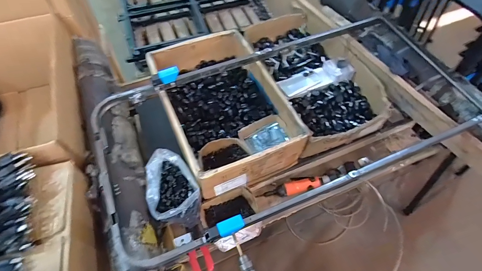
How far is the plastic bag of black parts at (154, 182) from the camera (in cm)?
78.2
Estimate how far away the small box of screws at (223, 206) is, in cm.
82.9
